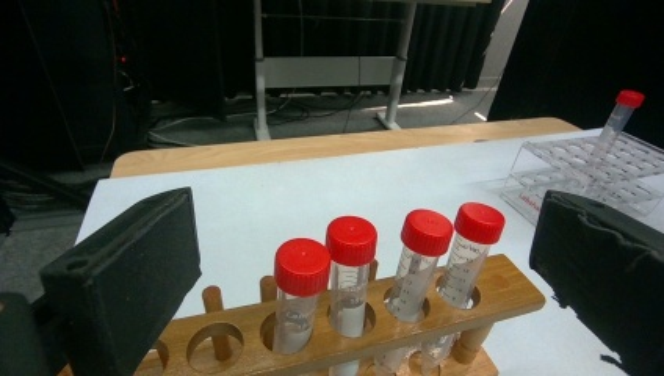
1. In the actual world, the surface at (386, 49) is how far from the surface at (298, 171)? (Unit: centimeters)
204.6
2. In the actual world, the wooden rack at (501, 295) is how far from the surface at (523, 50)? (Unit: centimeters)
151.0
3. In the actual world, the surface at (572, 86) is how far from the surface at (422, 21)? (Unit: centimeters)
121.8
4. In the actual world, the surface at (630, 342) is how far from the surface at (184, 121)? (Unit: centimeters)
204.4
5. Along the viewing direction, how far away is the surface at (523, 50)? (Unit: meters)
1.371
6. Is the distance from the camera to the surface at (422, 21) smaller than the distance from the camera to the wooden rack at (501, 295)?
No
